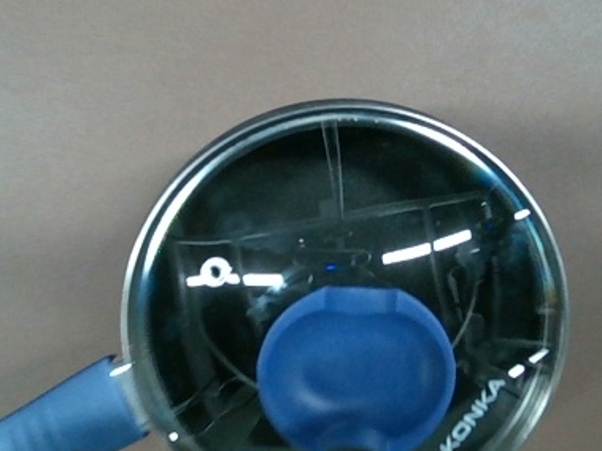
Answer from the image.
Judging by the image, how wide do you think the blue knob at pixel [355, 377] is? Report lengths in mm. 62
